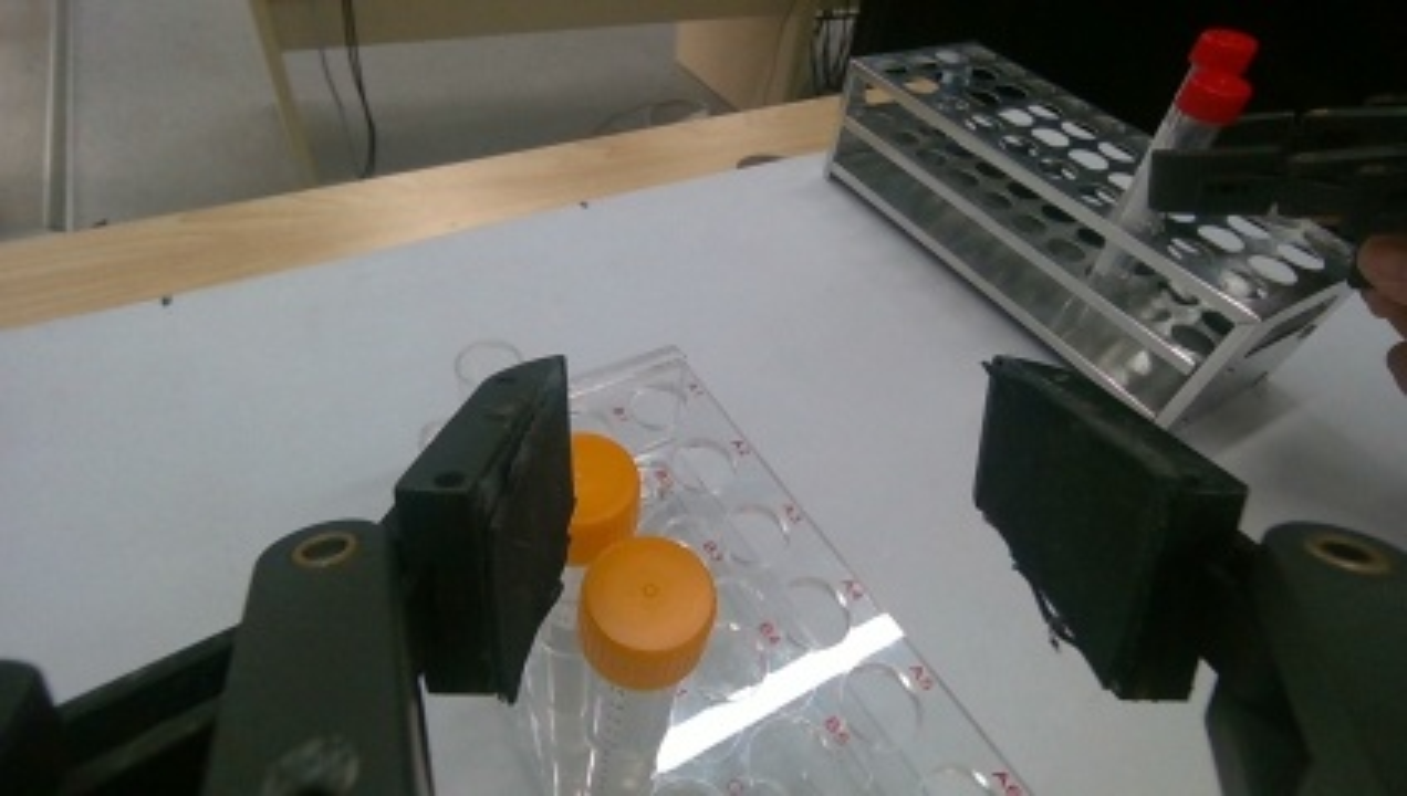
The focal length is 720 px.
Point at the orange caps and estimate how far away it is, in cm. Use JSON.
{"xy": [648, 592], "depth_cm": 10.6}
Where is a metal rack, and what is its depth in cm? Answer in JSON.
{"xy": [1063, 184], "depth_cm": 32.1}
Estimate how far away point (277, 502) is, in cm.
24.3
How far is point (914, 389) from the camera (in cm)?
32.2
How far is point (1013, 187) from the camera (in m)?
0.36
